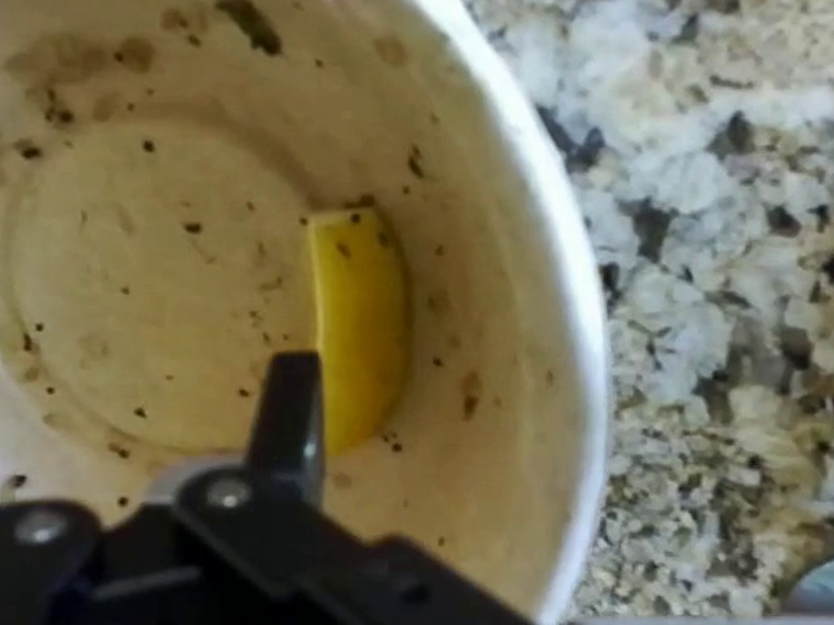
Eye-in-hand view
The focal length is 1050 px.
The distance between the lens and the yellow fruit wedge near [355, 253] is 22.3 centimeters.
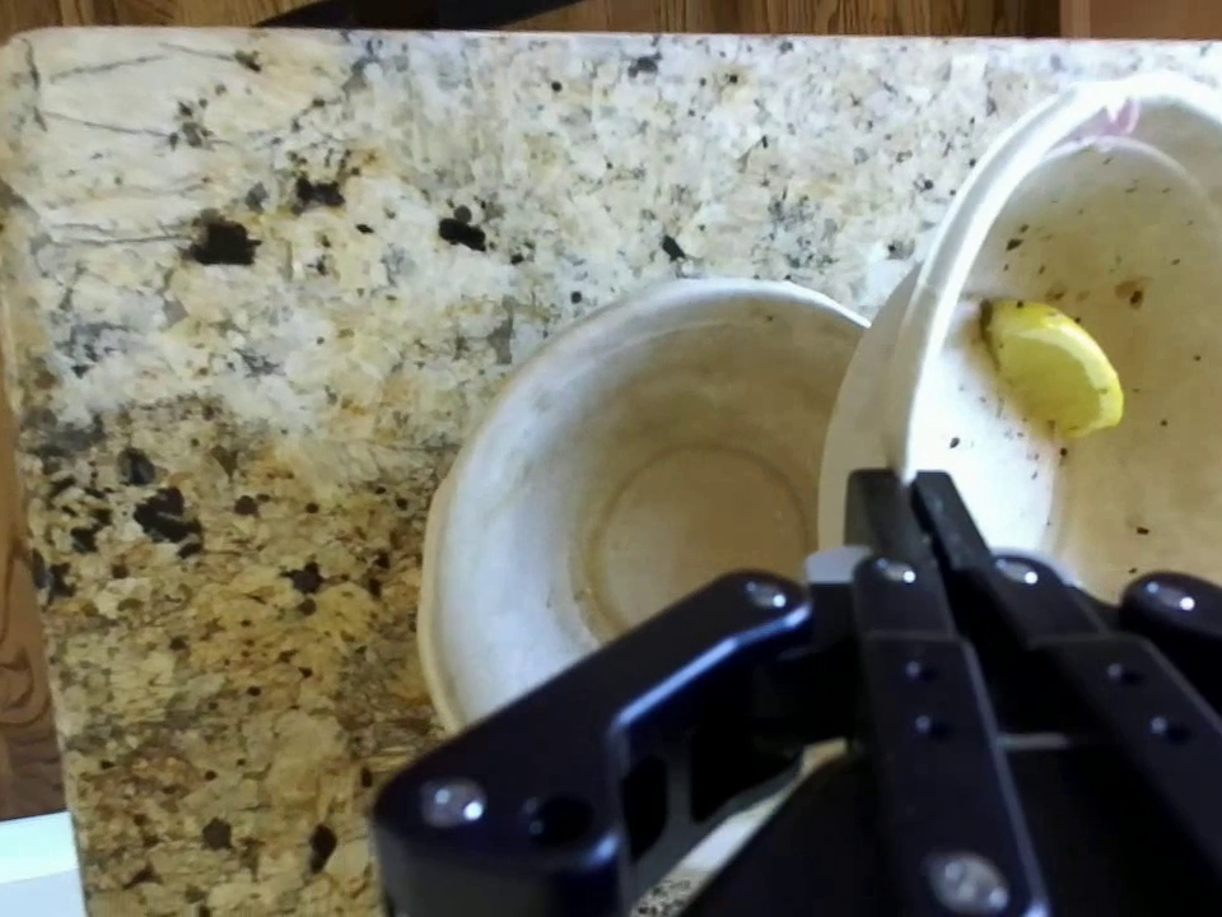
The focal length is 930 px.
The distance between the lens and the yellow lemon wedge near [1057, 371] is 23.7 centimeters.
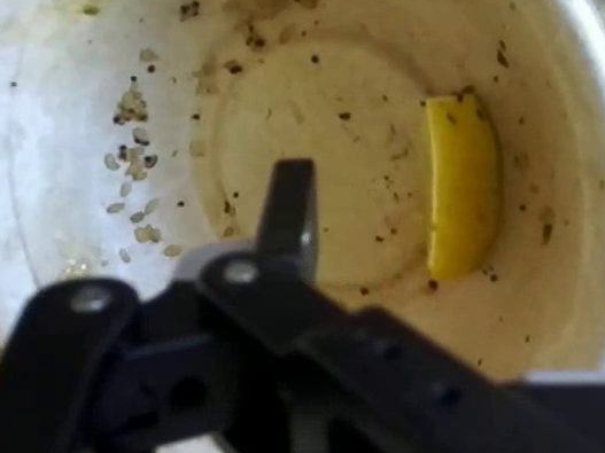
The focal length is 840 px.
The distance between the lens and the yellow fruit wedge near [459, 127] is 24.1 centimeters.
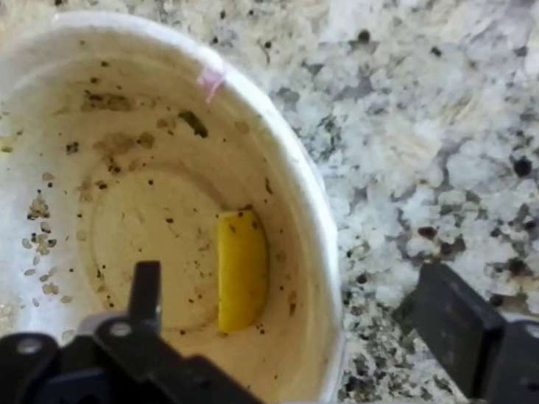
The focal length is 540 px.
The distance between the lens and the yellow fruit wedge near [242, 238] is 23.1 centimeters.
